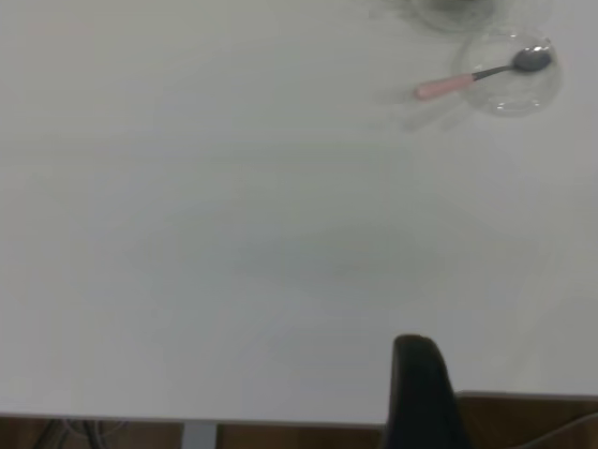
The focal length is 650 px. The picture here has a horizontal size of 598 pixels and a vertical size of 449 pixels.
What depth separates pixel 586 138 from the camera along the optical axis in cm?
53.9

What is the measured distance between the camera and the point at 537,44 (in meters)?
0.580

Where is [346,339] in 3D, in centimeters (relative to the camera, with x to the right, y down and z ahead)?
(3.5, 8.4, 48.0)

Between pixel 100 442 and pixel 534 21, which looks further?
pixel 100 442

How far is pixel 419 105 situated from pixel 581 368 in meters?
0.245

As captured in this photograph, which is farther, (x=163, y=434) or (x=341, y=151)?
(x=163, y=434)

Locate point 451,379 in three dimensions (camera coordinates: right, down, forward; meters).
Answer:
(0.107, 0.109, 0.460)

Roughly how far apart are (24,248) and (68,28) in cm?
21.9

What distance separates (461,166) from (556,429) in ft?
3.163

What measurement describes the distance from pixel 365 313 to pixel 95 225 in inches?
8.87

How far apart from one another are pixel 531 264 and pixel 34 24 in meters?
0.487

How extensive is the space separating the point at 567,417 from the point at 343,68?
101.9 cm

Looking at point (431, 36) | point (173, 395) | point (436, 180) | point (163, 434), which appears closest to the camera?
point (173, 395)

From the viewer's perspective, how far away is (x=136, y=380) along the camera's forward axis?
47.5cm

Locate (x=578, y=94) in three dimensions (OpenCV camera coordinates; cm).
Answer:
(23.6, -11.0, 55.7)

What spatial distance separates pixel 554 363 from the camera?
0.465 m

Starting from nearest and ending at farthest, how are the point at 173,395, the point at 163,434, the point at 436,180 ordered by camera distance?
the point at 173,395 → the point at 436,180 → the point at 163,434

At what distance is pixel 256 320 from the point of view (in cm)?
48.9

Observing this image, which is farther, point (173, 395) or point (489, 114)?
point (489, 114)

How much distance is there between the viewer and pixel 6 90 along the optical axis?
587mm

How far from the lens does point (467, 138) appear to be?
0.545 meters

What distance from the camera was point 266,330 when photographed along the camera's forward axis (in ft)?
1.592

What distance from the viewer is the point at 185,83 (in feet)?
1.911
